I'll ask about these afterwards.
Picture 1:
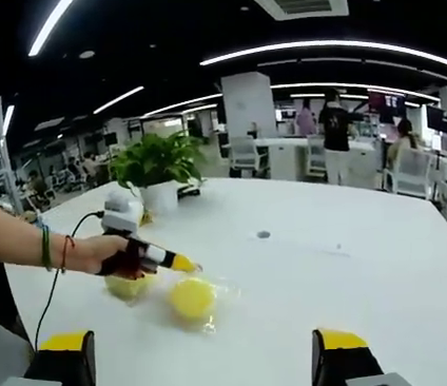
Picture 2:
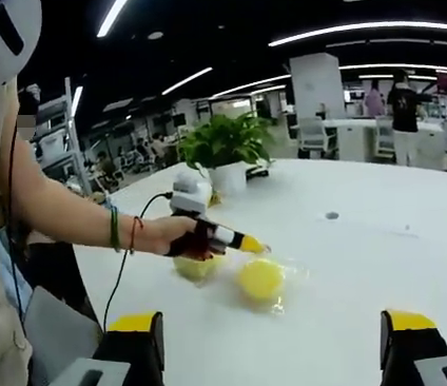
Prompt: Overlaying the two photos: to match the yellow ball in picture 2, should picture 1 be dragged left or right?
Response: Right.

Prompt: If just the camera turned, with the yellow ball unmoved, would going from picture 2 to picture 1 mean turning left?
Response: No.

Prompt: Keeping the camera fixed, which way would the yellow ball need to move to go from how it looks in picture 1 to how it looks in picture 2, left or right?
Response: Right.

